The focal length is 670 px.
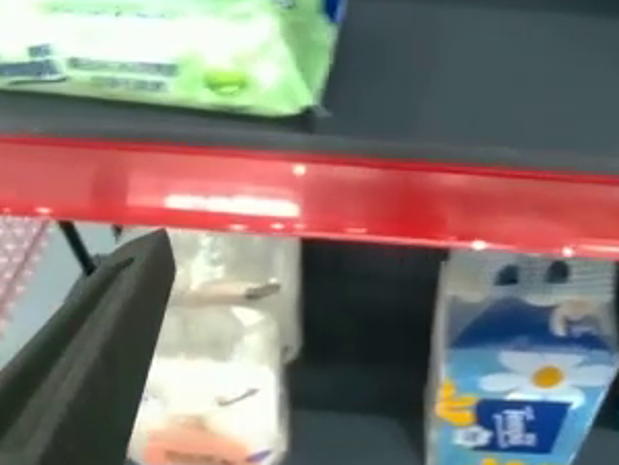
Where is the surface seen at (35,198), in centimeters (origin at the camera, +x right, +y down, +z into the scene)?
(-13.0, -1.6, 34.0)

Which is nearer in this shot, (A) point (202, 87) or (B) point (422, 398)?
(A) point (202, 87)

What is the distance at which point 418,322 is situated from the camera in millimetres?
763

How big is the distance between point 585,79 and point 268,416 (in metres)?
0.39

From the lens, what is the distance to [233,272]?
62.7 cm

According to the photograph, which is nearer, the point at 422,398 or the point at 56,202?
the point at 56,202

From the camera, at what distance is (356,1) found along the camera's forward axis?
16.52 inches

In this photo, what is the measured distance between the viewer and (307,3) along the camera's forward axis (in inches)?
13.28

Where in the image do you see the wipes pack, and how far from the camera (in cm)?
(134, 21), 31.4 cm

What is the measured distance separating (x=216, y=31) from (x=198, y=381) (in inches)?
12.82

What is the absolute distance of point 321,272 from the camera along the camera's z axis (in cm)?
81.5

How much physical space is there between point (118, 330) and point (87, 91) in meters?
0.26

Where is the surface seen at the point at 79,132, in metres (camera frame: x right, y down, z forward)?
(-0.107, -0.046, 0.334)

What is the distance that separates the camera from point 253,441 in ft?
2.00

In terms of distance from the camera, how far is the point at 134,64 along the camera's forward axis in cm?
31.9

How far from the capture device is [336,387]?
70.5 centimetres

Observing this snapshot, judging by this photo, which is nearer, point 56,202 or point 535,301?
point 56,202

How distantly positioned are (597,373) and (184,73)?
14.77 inches
